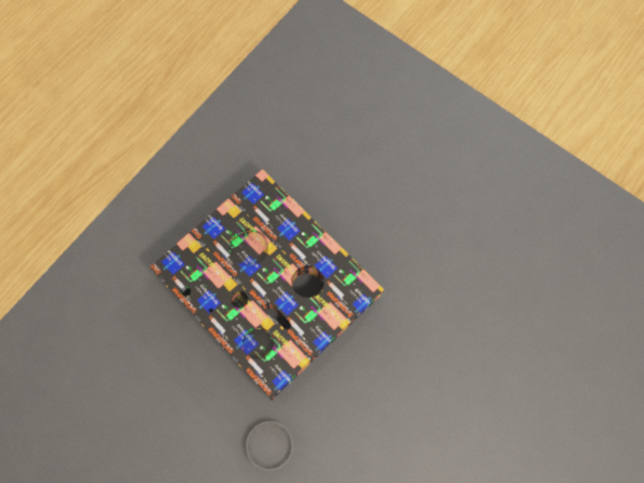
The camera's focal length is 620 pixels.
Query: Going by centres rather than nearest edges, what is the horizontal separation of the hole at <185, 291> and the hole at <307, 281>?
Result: 0.145 metres
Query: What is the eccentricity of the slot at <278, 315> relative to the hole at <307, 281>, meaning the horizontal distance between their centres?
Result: 0.054 metres
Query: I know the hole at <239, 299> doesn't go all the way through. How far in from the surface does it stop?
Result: 0.023 metres
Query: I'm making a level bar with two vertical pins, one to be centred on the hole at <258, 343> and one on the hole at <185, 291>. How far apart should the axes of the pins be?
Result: 0.106 metres
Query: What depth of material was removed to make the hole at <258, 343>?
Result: 0.012 metres
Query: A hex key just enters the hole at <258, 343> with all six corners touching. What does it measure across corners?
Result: 0.037 metres
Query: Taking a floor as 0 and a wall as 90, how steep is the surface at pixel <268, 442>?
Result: 0°
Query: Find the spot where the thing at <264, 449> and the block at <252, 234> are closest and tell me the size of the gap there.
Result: 0.024 metres
